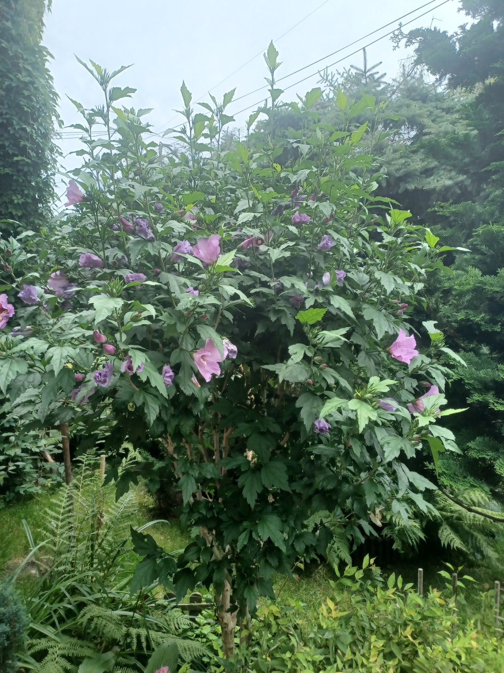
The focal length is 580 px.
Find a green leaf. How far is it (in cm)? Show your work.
Position in the image: (435, 449)
Edges: (432, 436), (438, 475)
Span in pixels = sqrt((438 - 432)^2 + (475 - 436)^2) = 39 px
Actual span ≈ 9.0 cm
Distance from the camera = focal length * actual span / span in pixels = 580 * 9.0 / 39 = 133.8 cm
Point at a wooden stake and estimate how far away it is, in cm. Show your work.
Position in the image: (66, 452)
Edges: (64, 422), (68, 483)
Span in pixels = sqrt((68 - 64)^2 + (483 - 422)^2) = 61 px
Actual span ≈ 34.0 cm
Distance from the camera = focal length * actual span / span in pixels = 580 * 34.0 / 61 = 323.3 cm
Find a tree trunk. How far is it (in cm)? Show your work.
Position in the image: (227, 620)
Edges: (224, 580), (229, 658)
Span in pixels = sqrt((229 - 224)^2 + (658 - 580)^2) = 78 px
Actual span ≈ 27.1 cm
Distance from the camera = focal length * actual span / span in pixels = 580 * 27.1 / 78 = 201.5 cm
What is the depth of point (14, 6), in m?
4.00
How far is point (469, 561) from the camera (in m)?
3.41
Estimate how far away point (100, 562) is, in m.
2.45
